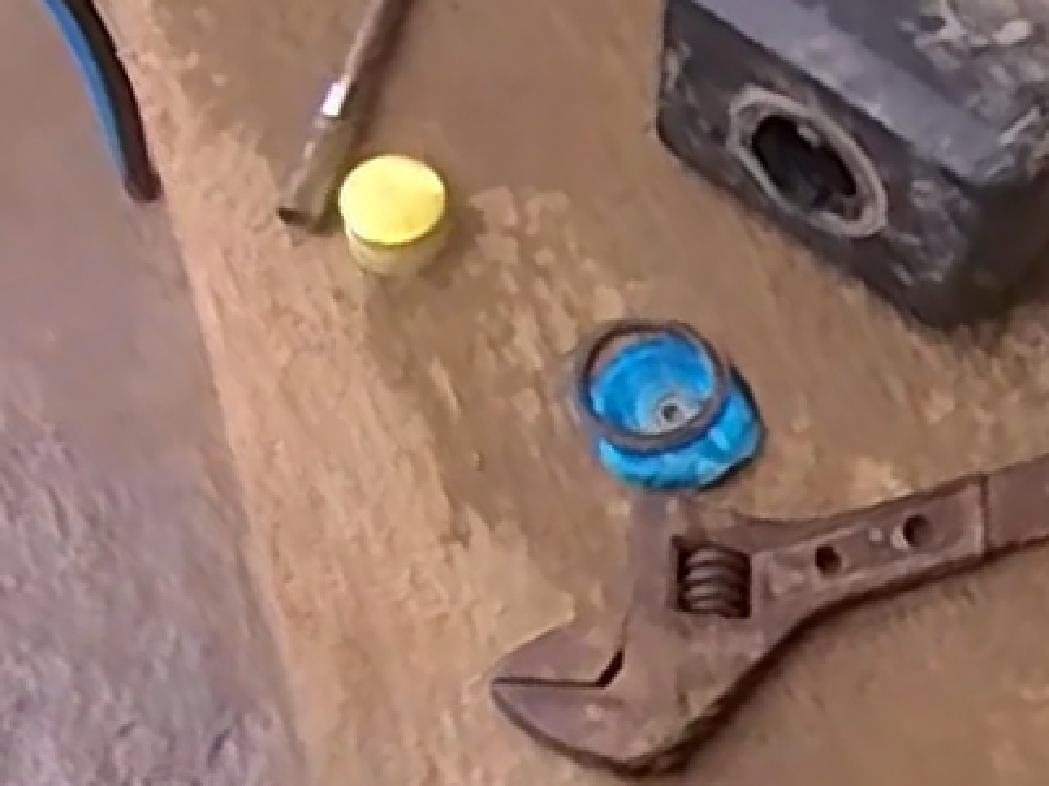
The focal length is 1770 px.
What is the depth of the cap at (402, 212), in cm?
52.5
